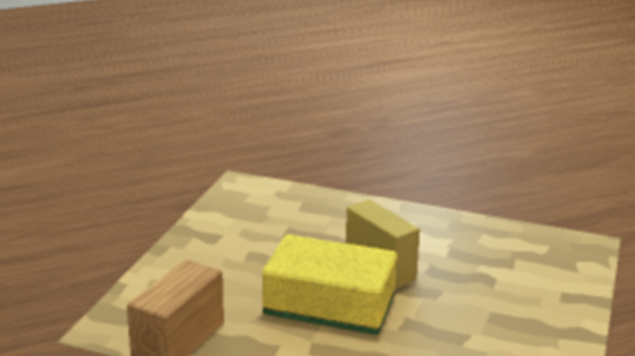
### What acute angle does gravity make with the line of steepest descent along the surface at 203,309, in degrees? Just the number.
0

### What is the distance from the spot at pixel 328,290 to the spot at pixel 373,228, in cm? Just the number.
8.4

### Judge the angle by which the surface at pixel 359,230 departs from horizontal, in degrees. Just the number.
90

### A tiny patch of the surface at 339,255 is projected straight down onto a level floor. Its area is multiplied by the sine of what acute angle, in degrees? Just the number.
90

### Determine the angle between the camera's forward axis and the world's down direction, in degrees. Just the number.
63

